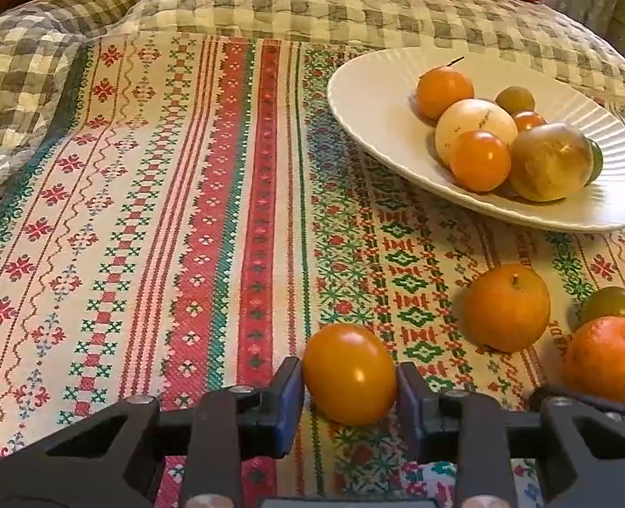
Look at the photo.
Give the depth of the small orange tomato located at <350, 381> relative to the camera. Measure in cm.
Roughly 13.8 centimeters
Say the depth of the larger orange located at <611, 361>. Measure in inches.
Roughly 5.8 inches
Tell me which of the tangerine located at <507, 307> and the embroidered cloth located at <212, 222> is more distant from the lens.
The embroidered cloth
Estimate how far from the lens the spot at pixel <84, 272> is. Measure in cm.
Roughly 20.8 centimeters
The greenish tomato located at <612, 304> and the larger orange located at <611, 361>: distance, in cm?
Roughly 4.3 centimeters
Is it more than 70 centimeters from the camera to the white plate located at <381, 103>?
No
